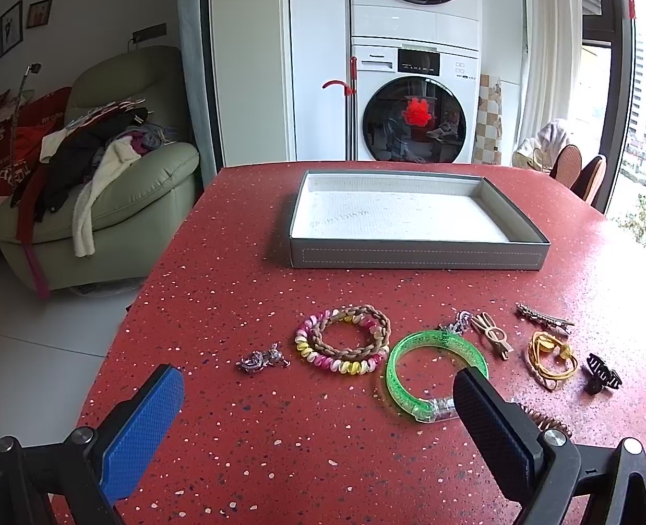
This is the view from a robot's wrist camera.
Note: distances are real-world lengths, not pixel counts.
the spot at x=200, y=355–the spot at x=412, y=93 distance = 141.3 centimetres
depth reading for the spot at x=443, y=338 = 23.4 centimetres
the spot at x=54, y=265 range from camera = 92.6 centimetres
